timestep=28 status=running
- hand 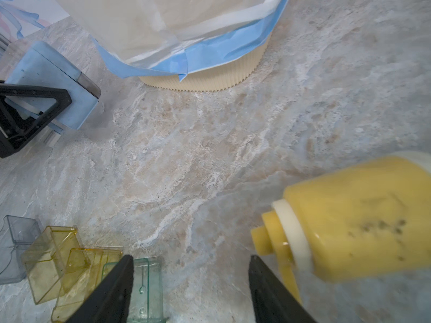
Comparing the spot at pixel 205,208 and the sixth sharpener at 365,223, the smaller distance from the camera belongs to the sixth sharpener at 365,223.
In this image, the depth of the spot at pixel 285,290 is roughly 7.2cm.
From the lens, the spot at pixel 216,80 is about 21.5cm away.
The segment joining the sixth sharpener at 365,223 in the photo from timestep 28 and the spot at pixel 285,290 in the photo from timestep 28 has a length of 4.3cm.
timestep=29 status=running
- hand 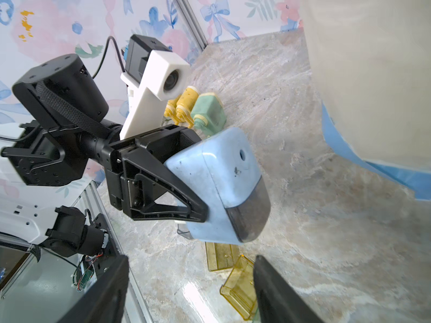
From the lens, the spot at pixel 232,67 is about 59.6cm away.
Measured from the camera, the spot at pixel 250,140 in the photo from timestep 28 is 20.3cm away.
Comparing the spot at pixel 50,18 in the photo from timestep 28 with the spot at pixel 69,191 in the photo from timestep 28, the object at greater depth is the spot at pixel 50,18 in the photo from timestep 28.
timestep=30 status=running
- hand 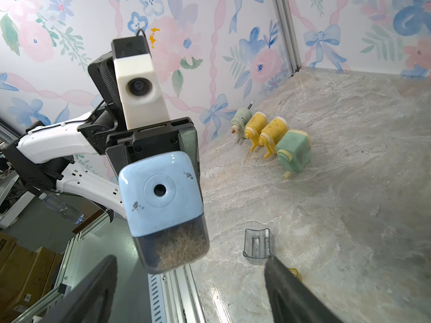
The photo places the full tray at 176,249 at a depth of 12.6cm.
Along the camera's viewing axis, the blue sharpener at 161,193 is 12.2cm out.
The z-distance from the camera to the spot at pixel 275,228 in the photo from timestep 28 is 9.9cm.
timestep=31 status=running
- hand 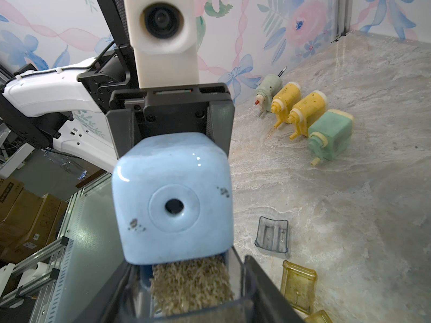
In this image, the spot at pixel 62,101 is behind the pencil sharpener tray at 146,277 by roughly 16.8cm.
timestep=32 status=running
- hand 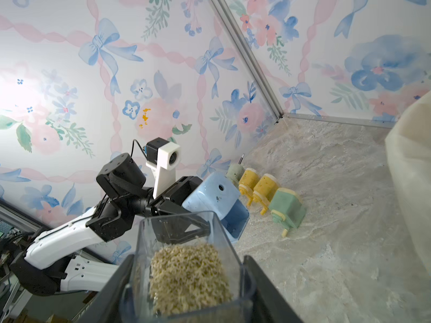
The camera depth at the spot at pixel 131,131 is 65.2cm.
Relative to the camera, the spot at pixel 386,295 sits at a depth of 34.4cm.
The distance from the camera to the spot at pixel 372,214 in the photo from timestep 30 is 37.2cm.
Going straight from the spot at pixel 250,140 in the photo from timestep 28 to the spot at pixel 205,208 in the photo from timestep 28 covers 8.4cm.
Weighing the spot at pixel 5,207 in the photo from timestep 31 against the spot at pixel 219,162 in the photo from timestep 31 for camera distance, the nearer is the spot at pixel 219,162 in the photo from timestep 31.
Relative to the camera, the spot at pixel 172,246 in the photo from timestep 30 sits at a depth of 12.5cm.
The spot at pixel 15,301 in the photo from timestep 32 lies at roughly 51.8cm from the camera.
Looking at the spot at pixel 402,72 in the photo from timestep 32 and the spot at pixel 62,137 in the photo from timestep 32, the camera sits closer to the spot at pixel 402,72 in the photo from timestep 32.
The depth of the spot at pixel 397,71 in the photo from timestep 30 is 56.3cm.
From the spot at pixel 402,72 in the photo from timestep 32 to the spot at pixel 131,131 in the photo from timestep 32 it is 76.1cm.
